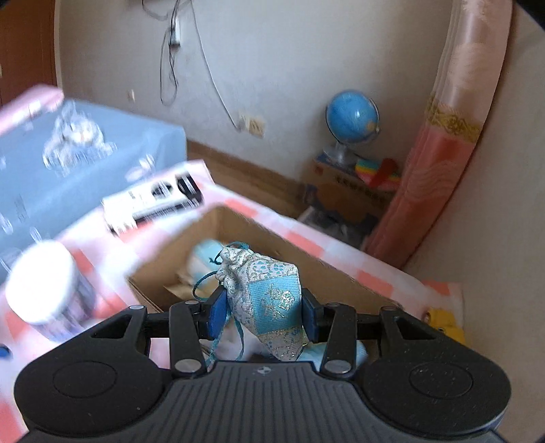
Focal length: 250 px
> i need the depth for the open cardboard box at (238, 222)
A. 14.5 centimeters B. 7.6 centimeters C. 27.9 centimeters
C.
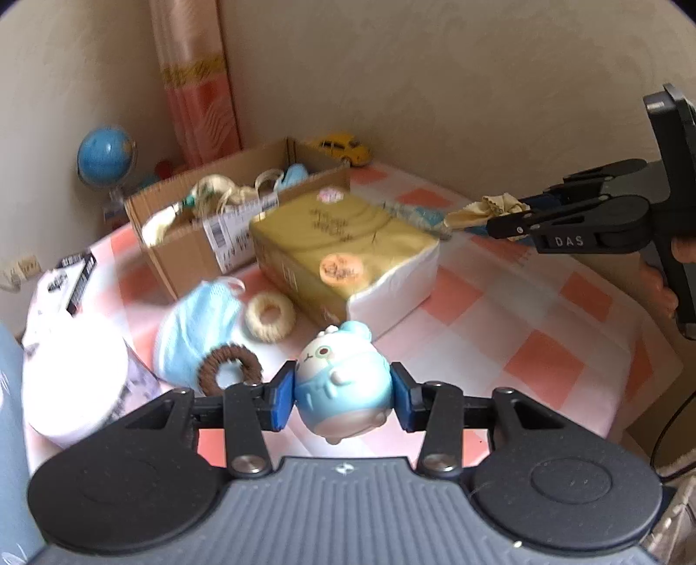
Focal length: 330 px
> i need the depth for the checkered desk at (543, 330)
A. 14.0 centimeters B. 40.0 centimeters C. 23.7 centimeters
C.
